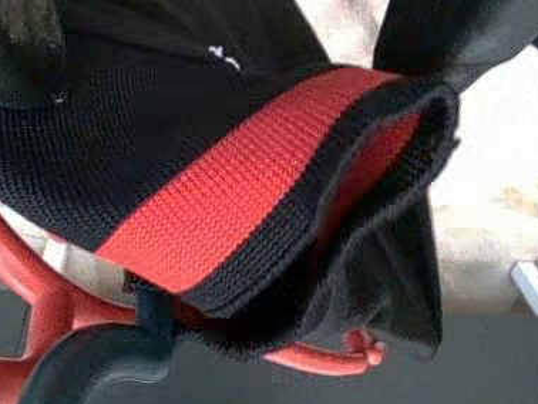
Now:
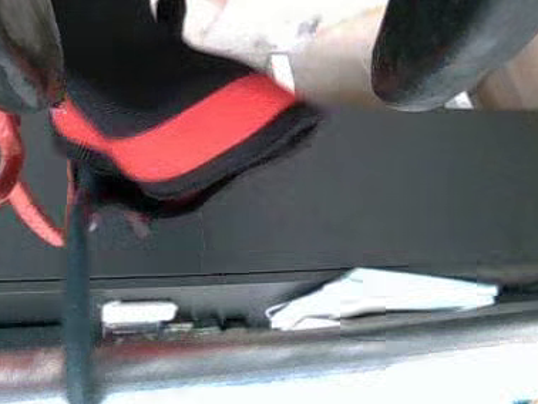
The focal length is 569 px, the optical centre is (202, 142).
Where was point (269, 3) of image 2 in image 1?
hidden
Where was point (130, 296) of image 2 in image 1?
out of view
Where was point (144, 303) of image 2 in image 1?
out of view
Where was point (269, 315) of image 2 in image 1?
out of view
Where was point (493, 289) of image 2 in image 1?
out of view
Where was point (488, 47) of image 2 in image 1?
on the gripper
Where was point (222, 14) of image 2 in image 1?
hidden
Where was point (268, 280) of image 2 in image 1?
out of view
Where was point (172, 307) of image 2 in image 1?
out of view
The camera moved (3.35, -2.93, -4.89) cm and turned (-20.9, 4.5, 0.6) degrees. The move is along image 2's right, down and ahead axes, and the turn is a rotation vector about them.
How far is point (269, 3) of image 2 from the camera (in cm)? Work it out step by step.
Match in image 1: hidden, so can't triangulate
Estimated depth ≈ 109.5 cm
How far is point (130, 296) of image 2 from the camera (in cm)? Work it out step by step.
Match in image 1: out of view, so can't triangulate
Estimated depth ≈ 83.2 cm
